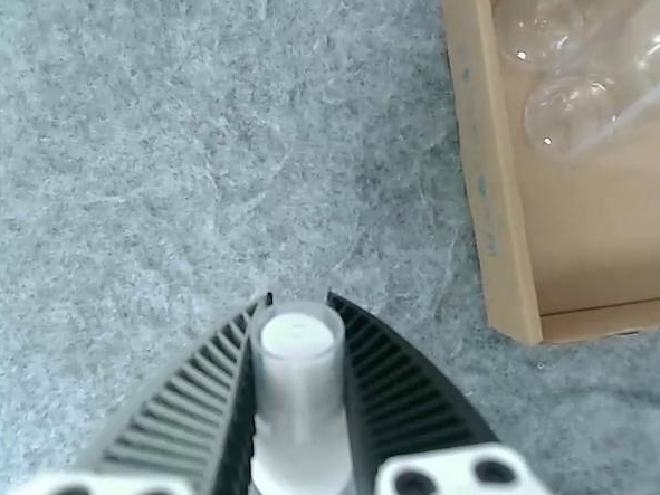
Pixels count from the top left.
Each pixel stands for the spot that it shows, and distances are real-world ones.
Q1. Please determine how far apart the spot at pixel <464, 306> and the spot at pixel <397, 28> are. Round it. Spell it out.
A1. Fifteen centimetres.

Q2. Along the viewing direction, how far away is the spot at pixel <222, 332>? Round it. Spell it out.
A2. Twelve centimetres.

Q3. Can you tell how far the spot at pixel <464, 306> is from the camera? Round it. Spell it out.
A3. Twenty-five centimetres.

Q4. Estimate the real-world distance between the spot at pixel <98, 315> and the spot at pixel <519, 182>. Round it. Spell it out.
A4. Twenty-two centimetres.

